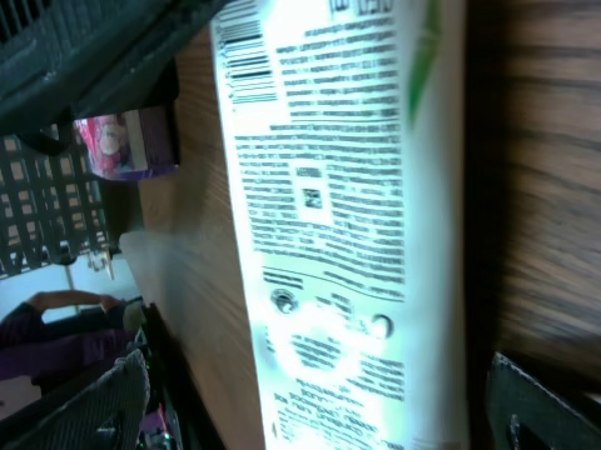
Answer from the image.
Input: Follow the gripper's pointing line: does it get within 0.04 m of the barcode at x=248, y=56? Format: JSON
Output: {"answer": false}
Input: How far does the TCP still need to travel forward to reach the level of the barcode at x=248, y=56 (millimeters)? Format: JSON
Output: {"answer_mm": 17}
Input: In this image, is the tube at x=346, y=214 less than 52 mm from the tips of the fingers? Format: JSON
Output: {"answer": true}
